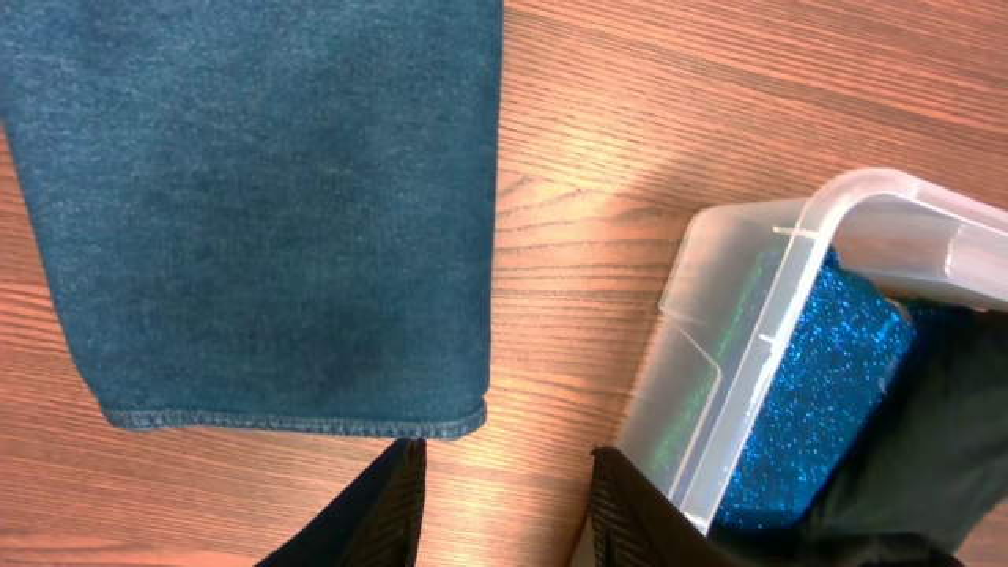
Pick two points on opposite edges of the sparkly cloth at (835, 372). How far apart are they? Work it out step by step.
True size ≈ 15.3 cm
Edges: (767, 528), (874, 286)
Size in pixels = √((874 − 767)² + (528 − 286)²) = 265 px
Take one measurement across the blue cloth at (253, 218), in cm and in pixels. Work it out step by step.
True size ≈ 22.4 cm
Edges: (32, 218), (492, 218)
Size in pixels = 492 − 32 = 460 px
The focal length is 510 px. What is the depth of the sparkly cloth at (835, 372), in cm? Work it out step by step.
Distance = focal length × true size / size in pixels = 510 × 15.3 / 265 = 29.4 cm
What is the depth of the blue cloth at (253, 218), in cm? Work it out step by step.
Distance = focal length × true size / size in pixels = 510 × 22.4 / 460 = 24.8 cm
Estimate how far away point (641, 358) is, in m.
0.337
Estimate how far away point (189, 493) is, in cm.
32.6
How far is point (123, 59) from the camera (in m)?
0.229
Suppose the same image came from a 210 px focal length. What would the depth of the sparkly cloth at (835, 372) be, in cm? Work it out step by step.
Distance = focal length × true size / size in pixels = 210 × 15.3 / 265 = 12.1 cm
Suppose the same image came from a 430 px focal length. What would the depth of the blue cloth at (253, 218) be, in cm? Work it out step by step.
Distance = focal length × true size / size in pixels = 430 × 22.4 / 460 = 20.9 cm
